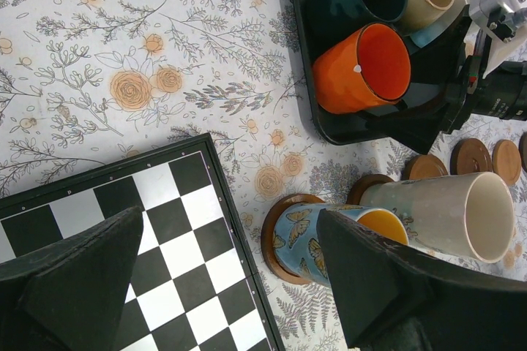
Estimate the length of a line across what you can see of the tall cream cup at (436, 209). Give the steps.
Actual size: about 8.0 cm
Edges: (434, 178), (441, 252)
Apparent size = sqrt((441 - 434)^2 + (252 - 178)^2) = 74 px
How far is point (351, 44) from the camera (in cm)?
33.7
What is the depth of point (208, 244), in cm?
31.7
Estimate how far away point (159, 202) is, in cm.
29.8
